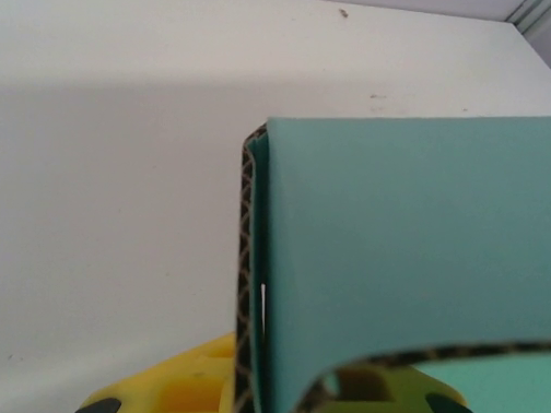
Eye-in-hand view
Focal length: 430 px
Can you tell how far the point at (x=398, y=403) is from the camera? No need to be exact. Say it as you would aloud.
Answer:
six centimetres
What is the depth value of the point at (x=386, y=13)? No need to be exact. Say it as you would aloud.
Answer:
fifty centimetres
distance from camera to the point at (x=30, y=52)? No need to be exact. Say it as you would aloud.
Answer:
twenty-seven centimetres
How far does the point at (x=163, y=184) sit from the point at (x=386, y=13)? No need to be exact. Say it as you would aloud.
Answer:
thirty-eight centimetres
